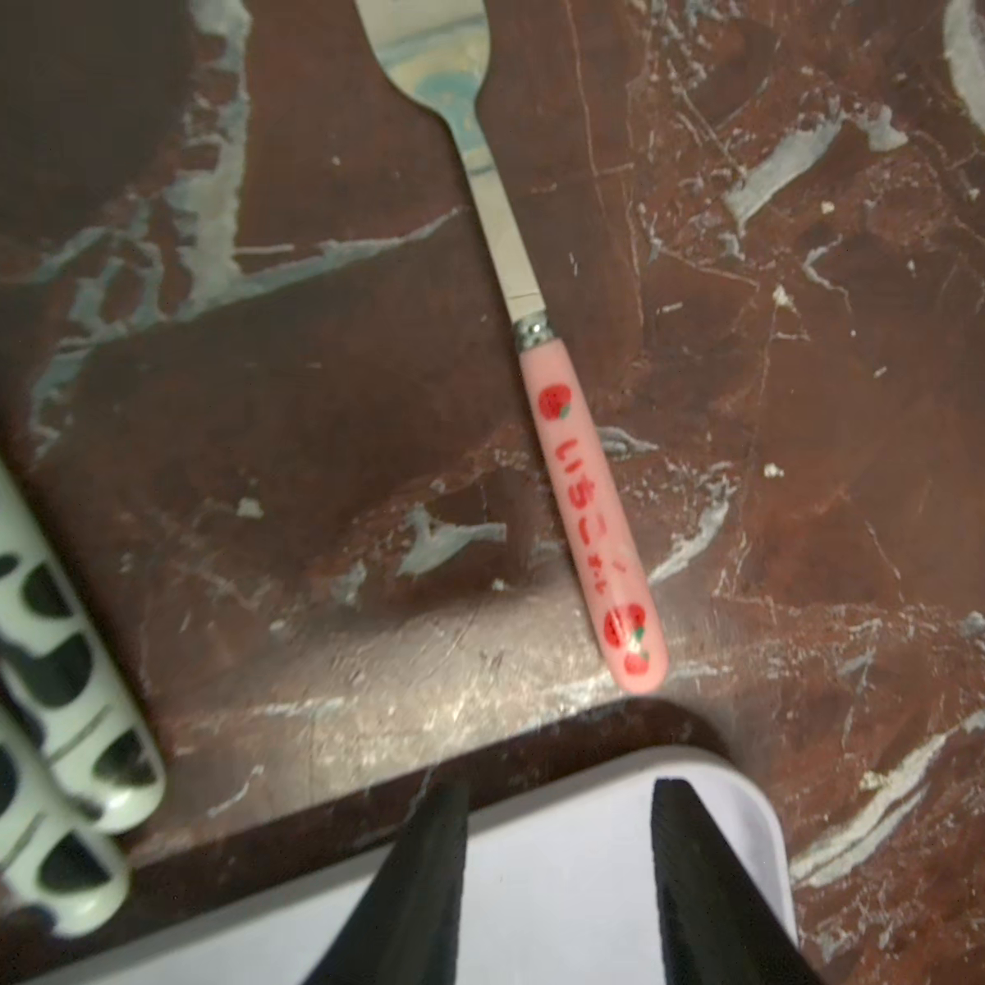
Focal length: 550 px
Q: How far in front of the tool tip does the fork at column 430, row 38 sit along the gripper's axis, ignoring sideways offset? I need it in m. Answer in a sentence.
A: In the pointing direction, the distance still to close between the jaws and the fork at column 430, row 38 is 0.070 m.
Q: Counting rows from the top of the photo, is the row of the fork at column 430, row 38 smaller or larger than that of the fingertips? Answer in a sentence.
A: The row number is smaller for the fork at column 430, row 38.
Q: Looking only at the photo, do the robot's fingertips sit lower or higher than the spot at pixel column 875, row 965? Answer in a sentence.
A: In the photo, the robot's fingertips appear higher than the spot at pixel column 875, row 965.
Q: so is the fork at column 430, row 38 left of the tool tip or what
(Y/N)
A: Y
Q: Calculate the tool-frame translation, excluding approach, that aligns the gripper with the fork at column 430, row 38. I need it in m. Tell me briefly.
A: It's 0.025 m left and 0.113 m up.
